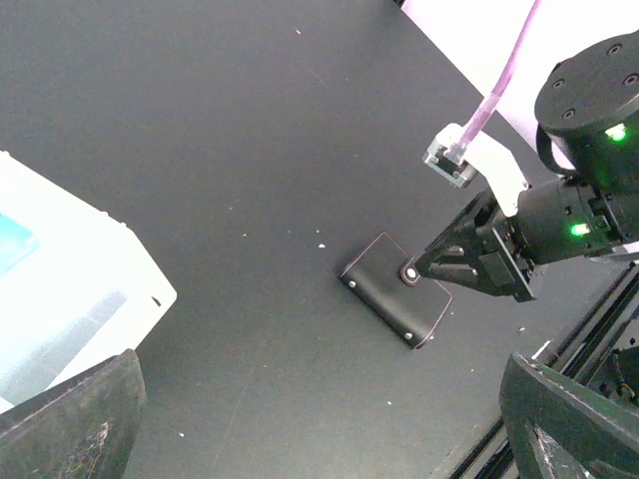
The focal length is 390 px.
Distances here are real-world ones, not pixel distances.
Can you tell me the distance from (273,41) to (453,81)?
0.34 metres

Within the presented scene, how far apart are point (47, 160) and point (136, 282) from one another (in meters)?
0.16

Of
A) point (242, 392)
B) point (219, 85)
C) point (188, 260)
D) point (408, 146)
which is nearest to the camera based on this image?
point (242, 392)

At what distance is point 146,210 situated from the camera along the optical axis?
1.149 ft

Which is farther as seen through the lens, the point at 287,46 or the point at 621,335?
the point at 287,46

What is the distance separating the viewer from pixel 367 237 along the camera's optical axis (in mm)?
431

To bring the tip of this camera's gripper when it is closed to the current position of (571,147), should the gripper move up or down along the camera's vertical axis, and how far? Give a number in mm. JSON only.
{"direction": "up", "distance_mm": 82}

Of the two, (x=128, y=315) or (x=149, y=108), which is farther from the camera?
(x=149, y=108)

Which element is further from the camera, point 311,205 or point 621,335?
point 621,335

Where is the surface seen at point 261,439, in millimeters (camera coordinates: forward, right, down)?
(290, -44, 146)

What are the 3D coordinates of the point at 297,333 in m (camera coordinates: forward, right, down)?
(0.343, -0.020, 0.080)

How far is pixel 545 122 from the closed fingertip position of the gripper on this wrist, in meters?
0.18

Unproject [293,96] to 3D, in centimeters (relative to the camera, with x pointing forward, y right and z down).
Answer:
(51.0, -3.6, -19.1)

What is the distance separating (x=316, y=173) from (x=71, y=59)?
0.935ft

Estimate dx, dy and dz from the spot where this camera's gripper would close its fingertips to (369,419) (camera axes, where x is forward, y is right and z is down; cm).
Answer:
(23.2, 4.1, 11.6)

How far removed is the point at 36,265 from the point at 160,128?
18.3 cm

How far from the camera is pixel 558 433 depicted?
0.07 metres

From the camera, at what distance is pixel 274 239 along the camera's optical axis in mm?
384

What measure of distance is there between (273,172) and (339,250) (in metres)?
0.11

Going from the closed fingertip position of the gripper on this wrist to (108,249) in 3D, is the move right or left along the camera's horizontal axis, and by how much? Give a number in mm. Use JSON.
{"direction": "left", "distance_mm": 146}

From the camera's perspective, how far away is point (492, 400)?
0.38 metres

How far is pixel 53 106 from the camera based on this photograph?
1.218ft

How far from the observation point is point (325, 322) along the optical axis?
359 mm

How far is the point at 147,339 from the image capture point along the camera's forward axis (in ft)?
0.97

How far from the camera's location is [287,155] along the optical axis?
17.72 inches

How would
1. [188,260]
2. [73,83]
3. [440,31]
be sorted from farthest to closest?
1. [440,31]
2. [73,83]
3. [188,260]

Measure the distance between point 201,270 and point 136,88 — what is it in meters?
0.23
